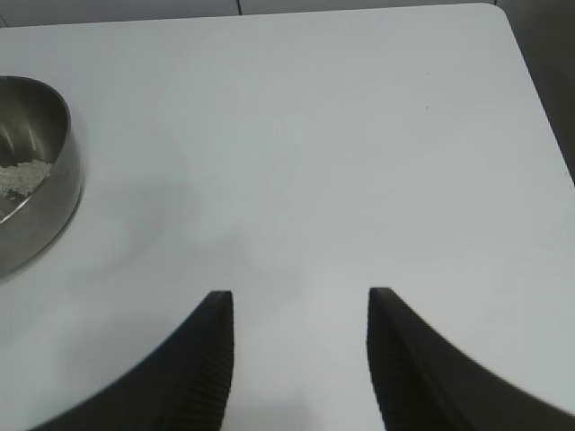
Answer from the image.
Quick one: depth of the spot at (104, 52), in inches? 20.5
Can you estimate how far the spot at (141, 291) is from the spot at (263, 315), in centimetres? 9.3
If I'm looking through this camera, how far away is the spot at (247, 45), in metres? 0.514
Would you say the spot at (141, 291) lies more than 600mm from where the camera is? No
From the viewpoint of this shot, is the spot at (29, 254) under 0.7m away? Yes
